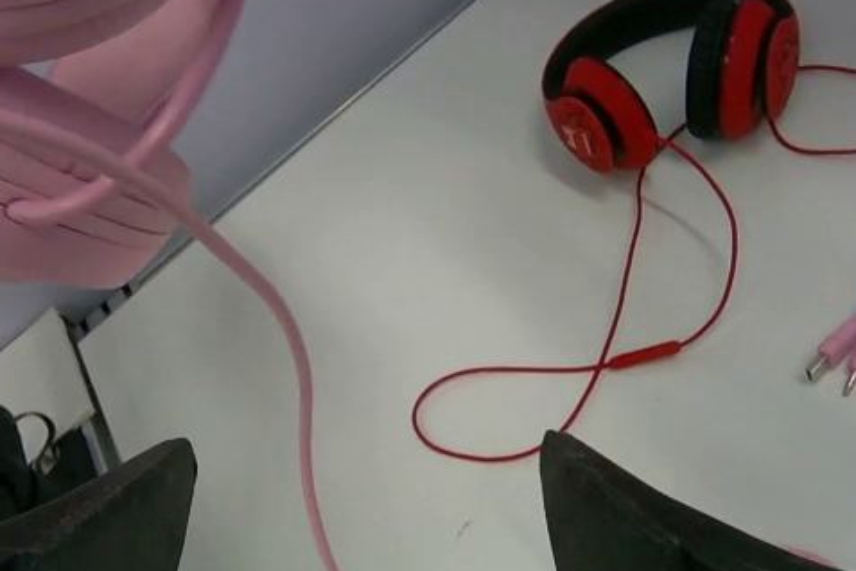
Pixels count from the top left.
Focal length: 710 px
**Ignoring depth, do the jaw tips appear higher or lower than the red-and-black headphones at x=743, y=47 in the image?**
Lower.

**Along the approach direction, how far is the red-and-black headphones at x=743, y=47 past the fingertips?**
About 32.8 cm.

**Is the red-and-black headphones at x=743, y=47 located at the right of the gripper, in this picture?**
Yes.

